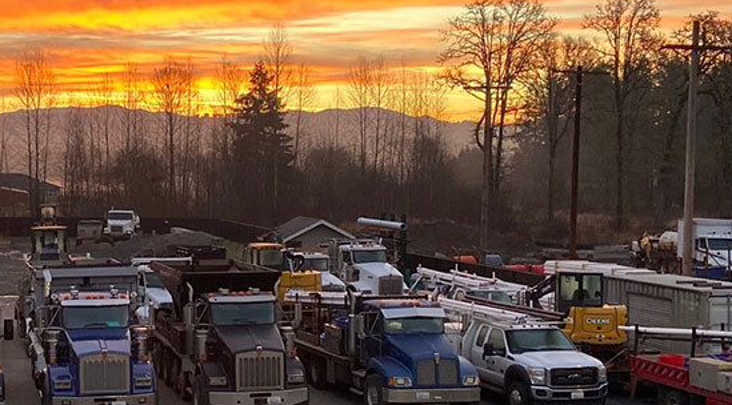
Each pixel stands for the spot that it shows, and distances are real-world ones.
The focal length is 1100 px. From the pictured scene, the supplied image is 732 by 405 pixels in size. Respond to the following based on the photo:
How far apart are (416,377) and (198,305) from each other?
510 centimetres

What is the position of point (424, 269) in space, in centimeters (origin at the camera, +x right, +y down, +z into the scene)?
(230, 273, 4550)

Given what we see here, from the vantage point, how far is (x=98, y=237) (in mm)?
71036

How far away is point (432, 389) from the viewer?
24.2 metres

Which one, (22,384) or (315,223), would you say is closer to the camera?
(22,384)

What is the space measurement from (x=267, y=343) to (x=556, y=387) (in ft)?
21.5

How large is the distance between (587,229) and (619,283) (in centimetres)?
4674

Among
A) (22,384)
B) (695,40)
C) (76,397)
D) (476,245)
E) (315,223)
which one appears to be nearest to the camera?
(76,397)

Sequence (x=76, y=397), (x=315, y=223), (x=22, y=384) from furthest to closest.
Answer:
1. (x=315, y=223)
2. (x=22, y=384)
3. (x=76, y=397)

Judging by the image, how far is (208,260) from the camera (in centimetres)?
3291

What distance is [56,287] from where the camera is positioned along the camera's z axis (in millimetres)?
26479

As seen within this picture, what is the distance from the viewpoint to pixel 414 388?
24.2 meters

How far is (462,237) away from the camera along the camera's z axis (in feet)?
254

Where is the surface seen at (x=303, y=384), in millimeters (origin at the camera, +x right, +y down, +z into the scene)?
(-1355, 3878, 23594)

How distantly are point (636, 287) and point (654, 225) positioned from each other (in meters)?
48.3

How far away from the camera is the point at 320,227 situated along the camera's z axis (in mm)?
54761

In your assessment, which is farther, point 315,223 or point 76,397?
point 315,223

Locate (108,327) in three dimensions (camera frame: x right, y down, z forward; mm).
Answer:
(-5548, 2708, 23358)

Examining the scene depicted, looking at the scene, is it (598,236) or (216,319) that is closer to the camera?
(216,319)

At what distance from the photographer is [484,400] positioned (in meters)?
27.8

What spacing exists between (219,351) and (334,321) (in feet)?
15.4

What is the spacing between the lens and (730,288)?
33326mm

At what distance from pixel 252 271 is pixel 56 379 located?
6.40 m
